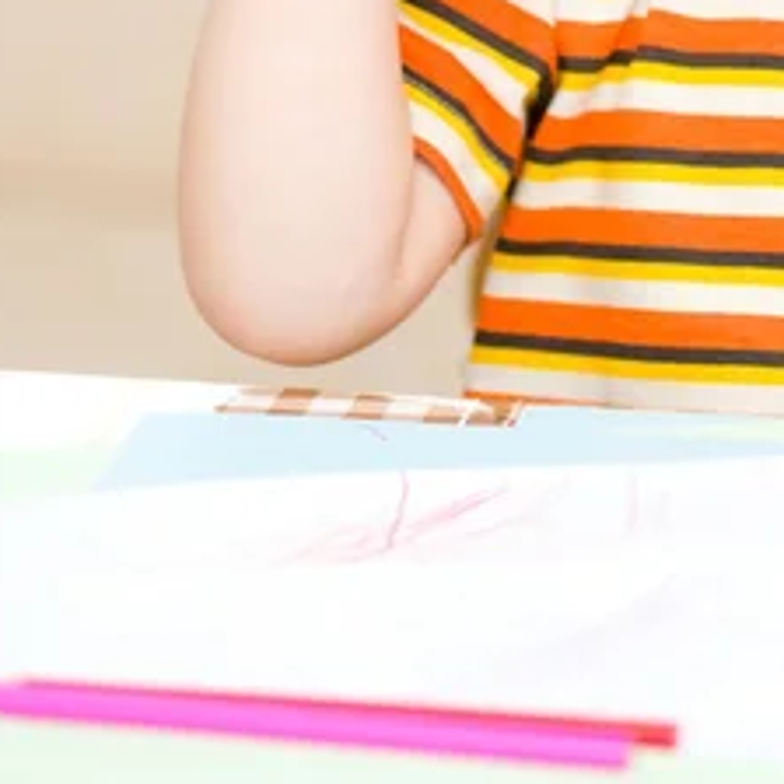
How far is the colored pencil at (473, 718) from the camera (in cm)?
131.0
